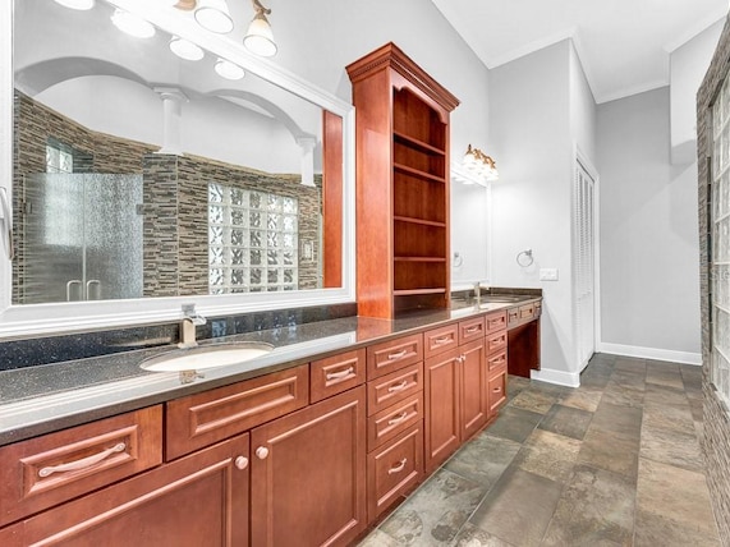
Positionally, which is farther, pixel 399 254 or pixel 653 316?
pixel 653 316

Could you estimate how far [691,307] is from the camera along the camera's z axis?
4.04 meters

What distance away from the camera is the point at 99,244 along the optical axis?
4.19 ft

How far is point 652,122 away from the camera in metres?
4.26

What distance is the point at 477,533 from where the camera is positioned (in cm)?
154

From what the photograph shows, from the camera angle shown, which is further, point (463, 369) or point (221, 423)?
point (463, 369)

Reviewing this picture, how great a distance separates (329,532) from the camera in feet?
4.35

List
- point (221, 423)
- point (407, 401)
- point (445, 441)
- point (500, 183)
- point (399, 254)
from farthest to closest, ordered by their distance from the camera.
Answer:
point (500, 183) → point (399, 254) → point (445, 441) → point (407, 401) → point (221, 423)

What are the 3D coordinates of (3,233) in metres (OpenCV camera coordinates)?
(-1.09, -0.12, 1.09)

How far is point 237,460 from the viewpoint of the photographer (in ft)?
3.42

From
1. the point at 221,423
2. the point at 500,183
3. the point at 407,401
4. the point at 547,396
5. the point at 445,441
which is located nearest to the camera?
the point at 221,423

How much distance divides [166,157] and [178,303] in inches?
23.6

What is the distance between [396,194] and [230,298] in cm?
141

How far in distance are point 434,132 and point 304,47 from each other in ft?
3.88

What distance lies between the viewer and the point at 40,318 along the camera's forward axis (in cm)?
115

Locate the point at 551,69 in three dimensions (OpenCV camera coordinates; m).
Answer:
(1.91, -2.08, 3.50)

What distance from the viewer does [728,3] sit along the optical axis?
117 inches

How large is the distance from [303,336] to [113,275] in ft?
2.48

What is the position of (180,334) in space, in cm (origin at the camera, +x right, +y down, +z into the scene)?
(-75, 25, 146)

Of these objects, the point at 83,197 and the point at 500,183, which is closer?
the point at 83,197

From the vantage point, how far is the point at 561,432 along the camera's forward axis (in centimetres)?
243

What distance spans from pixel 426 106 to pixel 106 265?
2343mm

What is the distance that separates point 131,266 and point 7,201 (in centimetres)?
41
